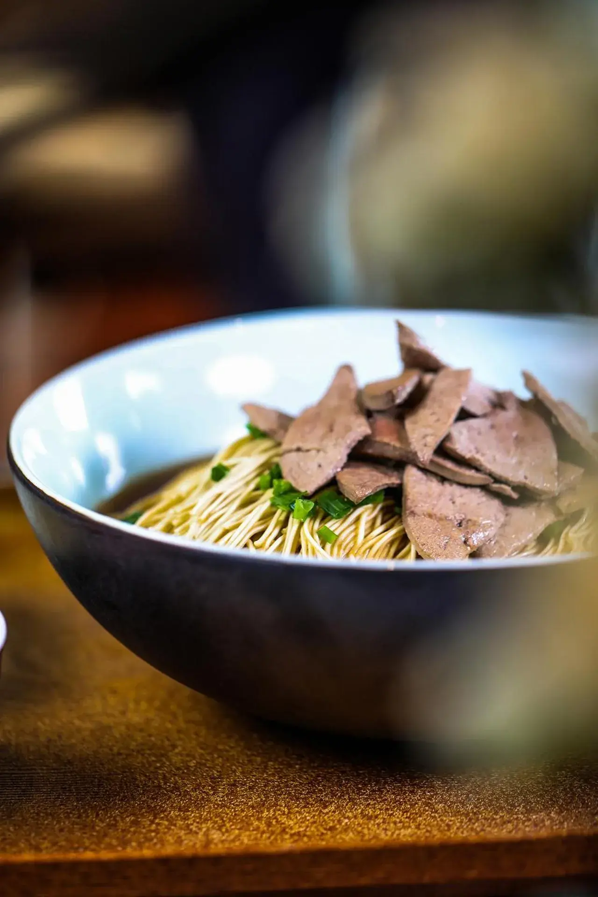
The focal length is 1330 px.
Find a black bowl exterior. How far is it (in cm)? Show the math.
Pixel: (274, 618)
Edge pixels: (45, 551), (453, 658)
Size in pixels = √((453 - 45)² + (658 - 551)²) = 422 px
Physical size ≈ 12.6 cm
Depth = focal length × physical size / size in pixels = 1330 × 12.6 / 422 = 39.7 cm
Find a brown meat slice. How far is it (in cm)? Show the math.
Pixel: (323, 435)
Edge pixels: (295, 487), (354, 375)
Size in pixels = √((354 - 295)² + (487 - 375)²) = 127 px
Physical size ≈ 4.8 cm
Depth = focal length × physical size / size in pixels = 1330 × 4.8 / 127 = 50.3 cm
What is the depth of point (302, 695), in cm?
40.7
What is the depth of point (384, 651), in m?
0.390
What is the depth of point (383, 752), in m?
0.430
